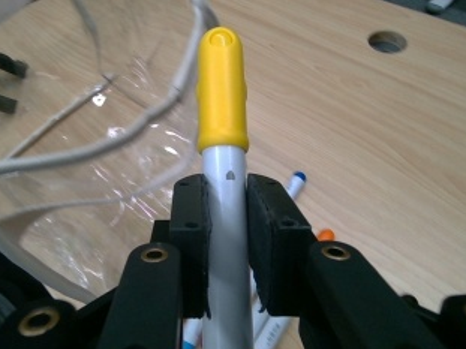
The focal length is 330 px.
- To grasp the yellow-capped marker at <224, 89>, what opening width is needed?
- Approx. 1.9 centimeters
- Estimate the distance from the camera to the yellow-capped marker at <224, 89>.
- Approx. 11.8 centimeters
